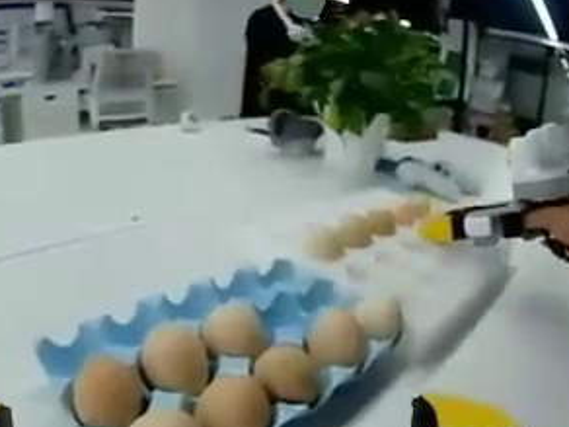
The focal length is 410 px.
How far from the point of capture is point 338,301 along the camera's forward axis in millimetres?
338

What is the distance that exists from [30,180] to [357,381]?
0.595 m

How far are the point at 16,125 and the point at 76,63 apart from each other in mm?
1037

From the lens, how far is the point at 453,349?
1.076 feet

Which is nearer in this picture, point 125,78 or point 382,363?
point 382,363

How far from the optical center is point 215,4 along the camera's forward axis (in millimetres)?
3005

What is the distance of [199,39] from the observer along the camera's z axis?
9.843ft

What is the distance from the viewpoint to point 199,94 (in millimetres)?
3150

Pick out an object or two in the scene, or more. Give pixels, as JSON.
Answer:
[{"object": "blue moulded egg tray", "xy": [154, 318]}]

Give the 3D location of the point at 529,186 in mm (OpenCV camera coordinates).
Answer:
(249, -26, 364)

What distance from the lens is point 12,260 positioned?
14.39 inches

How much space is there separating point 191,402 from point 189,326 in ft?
0.168

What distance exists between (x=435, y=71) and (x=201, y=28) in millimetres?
2655

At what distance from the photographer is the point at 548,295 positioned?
0.434 m

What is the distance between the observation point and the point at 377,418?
9.91 inches

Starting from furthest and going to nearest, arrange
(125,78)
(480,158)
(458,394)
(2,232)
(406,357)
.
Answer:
(125,78) > (480,158) > (2,232) > (406,357) > (458,394)

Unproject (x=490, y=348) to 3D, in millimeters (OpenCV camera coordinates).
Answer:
(194, 120, 334)

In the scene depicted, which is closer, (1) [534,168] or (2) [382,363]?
(2) [382,363]
